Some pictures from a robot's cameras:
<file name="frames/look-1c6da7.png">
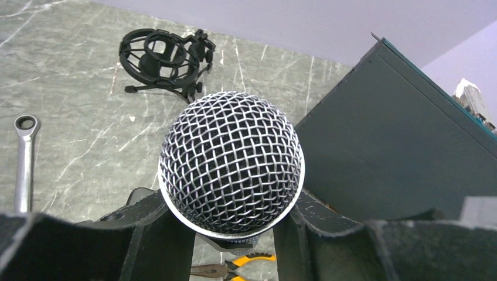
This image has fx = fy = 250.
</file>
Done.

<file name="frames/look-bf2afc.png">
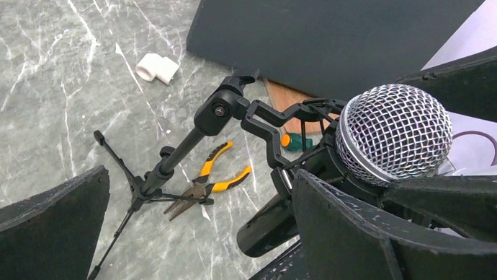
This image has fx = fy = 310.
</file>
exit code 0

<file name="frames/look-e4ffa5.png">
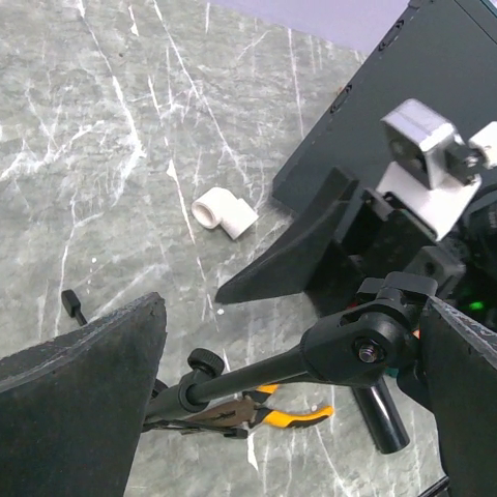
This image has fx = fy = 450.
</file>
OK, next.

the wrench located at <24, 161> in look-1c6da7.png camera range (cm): 40
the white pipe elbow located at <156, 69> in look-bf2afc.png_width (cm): 6
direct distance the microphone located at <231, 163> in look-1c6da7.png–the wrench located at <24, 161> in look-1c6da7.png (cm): 47
